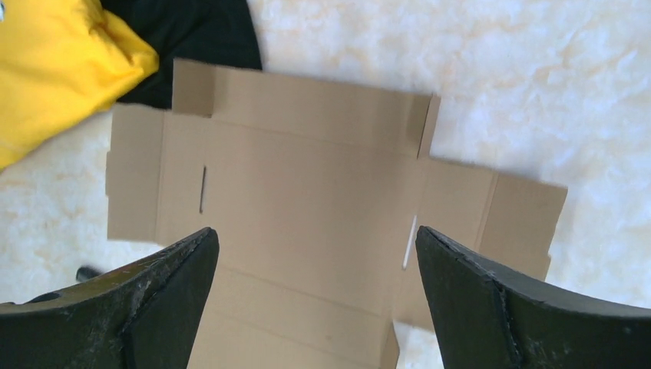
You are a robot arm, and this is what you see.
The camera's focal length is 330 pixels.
Input: camera to point <395, 191> distance pls
Output: Approx. 35.2 centimeters
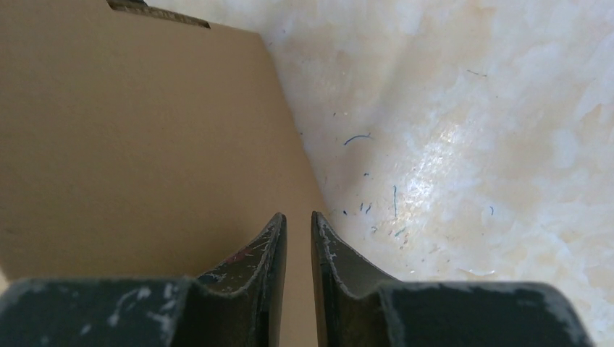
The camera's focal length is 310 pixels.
Input: camera to point <371, 246> distance pls
Output: Approx. 24.8 centimeters
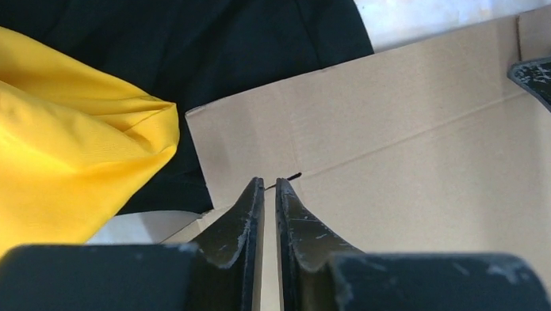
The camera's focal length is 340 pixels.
Input: camera to point <50, 195> distance pls
Output: Approx. 14.4 centimeters
